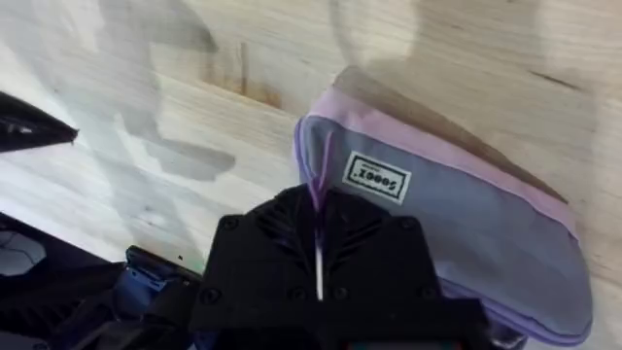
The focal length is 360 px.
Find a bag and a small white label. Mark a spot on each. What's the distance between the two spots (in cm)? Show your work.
Bag: pixel (498, 225), depth ≈ 21.8 cm
Small white label: pixel (372, 175), depth ≈ 21.9 cm
Difference across the image ≈ 8.3 cm
Depth difference = 21.9 - 21.8 = 0.1 cm
Distance = √(difference across the image² + depth difference²) = √(8.3² + 0.1²) = 8.3 cm
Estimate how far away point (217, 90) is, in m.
0.312
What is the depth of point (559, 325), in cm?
20.3
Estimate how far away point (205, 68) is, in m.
0.304
